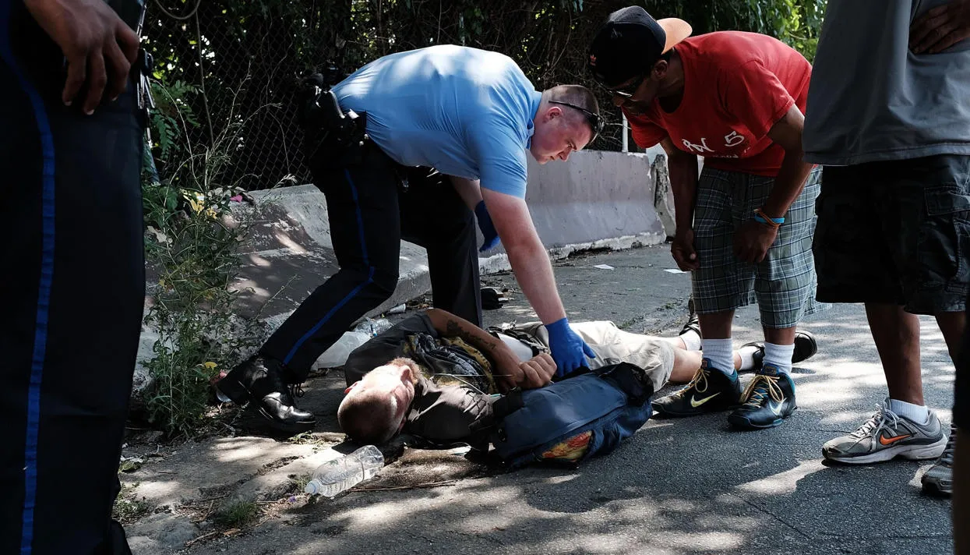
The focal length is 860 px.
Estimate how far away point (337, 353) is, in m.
4.055
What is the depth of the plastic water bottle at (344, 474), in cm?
266.4
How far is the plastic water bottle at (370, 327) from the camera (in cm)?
436.7
